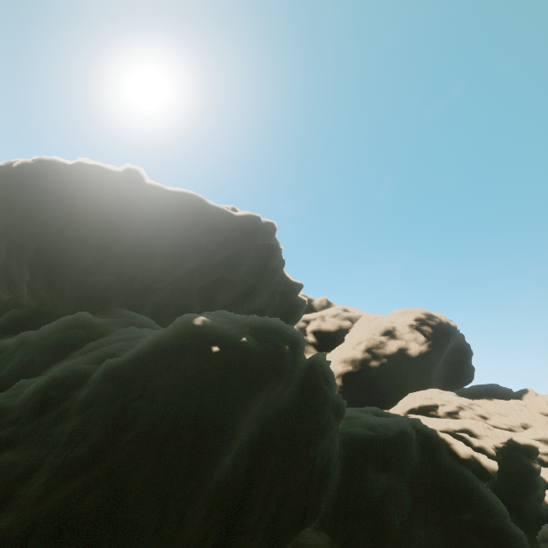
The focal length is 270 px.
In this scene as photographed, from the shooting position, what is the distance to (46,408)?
11359mm

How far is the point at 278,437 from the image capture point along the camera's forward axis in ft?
48.4

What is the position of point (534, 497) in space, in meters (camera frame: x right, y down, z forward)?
(25.11, 21.57, 26.39)

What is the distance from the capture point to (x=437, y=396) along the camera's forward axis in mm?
56125

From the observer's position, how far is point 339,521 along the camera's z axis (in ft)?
52.8

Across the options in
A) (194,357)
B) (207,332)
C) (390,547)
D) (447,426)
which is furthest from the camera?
(447,426)

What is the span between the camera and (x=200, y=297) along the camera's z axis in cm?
2997

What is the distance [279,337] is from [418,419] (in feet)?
51.7

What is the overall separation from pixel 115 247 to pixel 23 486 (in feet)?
82.1

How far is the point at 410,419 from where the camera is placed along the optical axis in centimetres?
2225

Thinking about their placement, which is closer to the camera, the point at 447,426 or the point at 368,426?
the point at 368,426

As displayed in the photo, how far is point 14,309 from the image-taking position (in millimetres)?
24844

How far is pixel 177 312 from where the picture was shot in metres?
28.9

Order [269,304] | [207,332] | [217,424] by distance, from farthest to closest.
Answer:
[269,304], [207,332], [217,424]

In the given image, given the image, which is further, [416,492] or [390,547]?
[416,492]

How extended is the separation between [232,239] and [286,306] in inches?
857

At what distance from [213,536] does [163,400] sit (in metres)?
6.50

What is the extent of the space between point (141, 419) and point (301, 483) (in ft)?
29.1

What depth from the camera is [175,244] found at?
103 ft

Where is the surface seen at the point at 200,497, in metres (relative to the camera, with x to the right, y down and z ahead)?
(-2.97, 9.10, 11.13)

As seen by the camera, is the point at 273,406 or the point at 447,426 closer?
the point at 273,406

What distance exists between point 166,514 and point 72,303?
2245 centimetres

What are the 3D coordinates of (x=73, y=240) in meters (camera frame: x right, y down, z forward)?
(-20.16, -3.40, 27.52)
